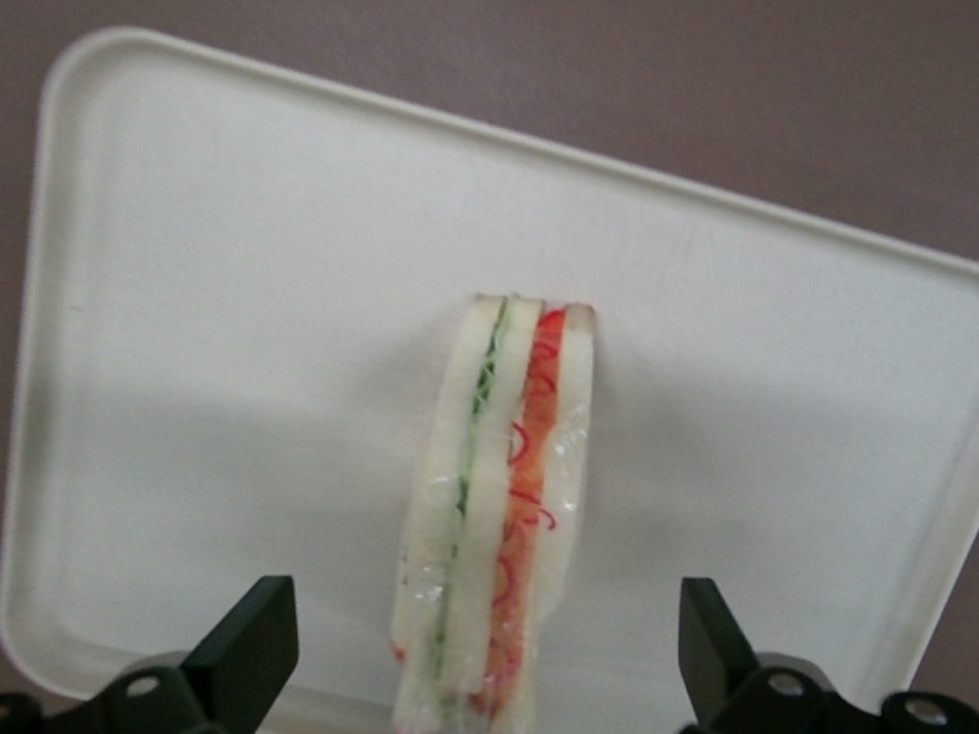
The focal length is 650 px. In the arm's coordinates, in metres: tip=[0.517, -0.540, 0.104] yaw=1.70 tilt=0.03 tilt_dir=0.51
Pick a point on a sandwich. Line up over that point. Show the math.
Sandwich: pixel (496, 503)
Spot straight below the gripper: (500, 527)
Gap right in the picture: about -0.001 m
Gap up in the picture: about 0.006 m
Picture right, in the arm's axes = (cos(yaw), sin(yaw)) = (cos(1.70), sin(1.70)) = (-0.129, 0.992)
Picture up, in the arm's axes = (-sin(yaw), cos(yaw)) = (-0.992, -0.129)
Move = gap right * picture right + gap up * picture up = -0.001 * (-0.129, 0.992) + 0.006 * (-0.992, -0.129) = (-0.006, -0.002) m
New position = tip + move = (0.517, -0.540) + (-0.006, -0.002) = (0.511, -0.542) m
Distance to move = sqrt((-0.006)^2 + (-0.002)^2) = 0.006 m
Lined up before the move (within 0.02 m)? 0.006 < 0.02, so yes
